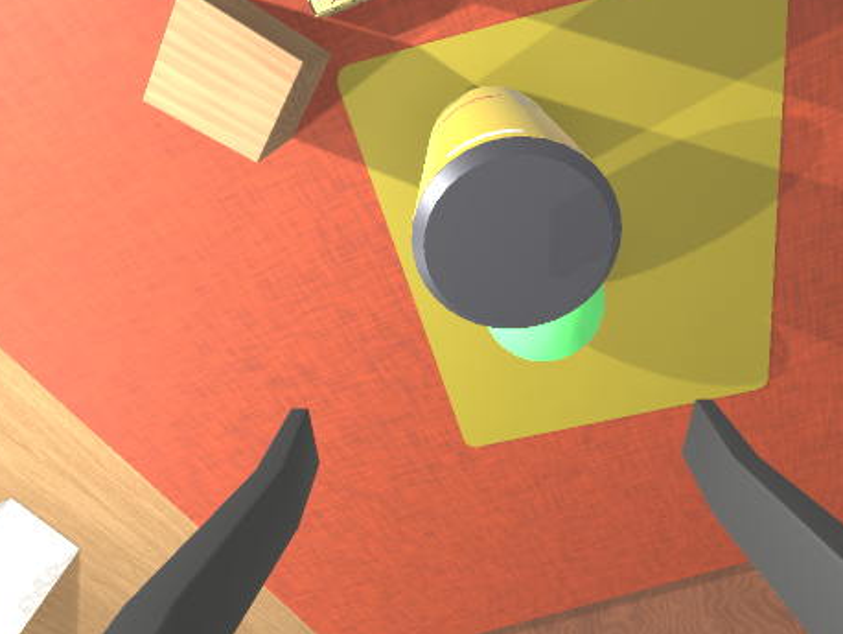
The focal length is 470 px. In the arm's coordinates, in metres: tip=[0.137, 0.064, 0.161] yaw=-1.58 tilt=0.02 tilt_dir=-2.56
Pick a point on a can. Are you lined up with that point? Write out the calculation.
Can: pixel (510, 214)
Spot straight below the gripper: (478, 224)
Gap right in the picture ≈ 0.003 m
Gap up in the picture ≈ 0.055 m
Picture right, in the arm's axes = (cos(yaw), sin(yaw)) = (cos(-1.58), sin(-1.58)) = (-0.009, -1.000)
Picture up, in the arm's axes = (-sin(yaw), cos(yaw)) = (1.000, -0.009)
Move = gap right · picture right + gap up · picture up = 0.003 · (-0.009, -1.000) + 0.055 · (1.000, -0.009) = (0.055, -0.003) m
New position = tip + move = (0.137, 0.064) + (0.055, -0.003) = (0.192, 0.061) m
Length of the move = √(0.055² + (-0.003)²) = 0.055 m
Lined up (within 0.02 m)? 0.055 ≥ 0.02, so no
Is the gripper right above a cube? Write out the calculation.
Cube: pixel (234, 72)
Spot straight below the gripper: (478, 224)
Gap right in the picture ≈ -0.100 m
Gap up in the picture ≈ 0.087 m
Picture right, in the arm's axes = (cos(yaw), sin(yaw)) = (cos(-1.58), sin(-1.58)) = (-0.009, -1.000)
Picture up, in the arm's axes = (-sin(yaw), cos(yaw)) = (1.000, -0.009)
Move = gap right · picture right + gap up · picture up = -0.100 · (-0.009, -1.000) + 0.087 · (1.000, -0.009) = (0.088, 0.099) m
New position = tip + move = (0.137, 0.064) + (0.088, 0.099) = (0.225, 0.163) m
Length of the move = √(0.088² + 0.099²) = 0.132 m
Lined up (within 0.02 m)? 0.132 ≥ 0.02, so no
